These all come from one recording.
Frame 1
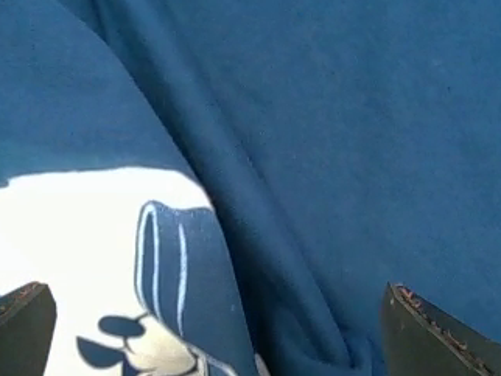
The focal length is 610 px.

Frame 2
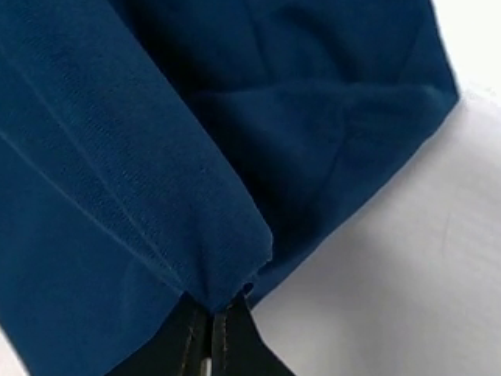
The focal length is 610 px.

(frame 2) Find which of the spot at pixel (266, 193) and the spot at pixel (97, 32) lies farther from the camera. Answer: The spot at pixel (266, 193)
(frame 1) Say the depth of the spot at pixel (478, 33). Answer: 23.0 centimeters
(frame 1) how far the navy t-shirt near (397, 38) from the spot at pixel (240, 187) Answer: 8.2 centimeters
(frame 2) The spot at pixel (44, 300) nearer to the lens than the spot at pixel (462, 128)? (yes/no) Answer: No
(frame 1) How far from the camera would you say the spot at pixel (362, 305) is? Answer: 23.2 centimeters
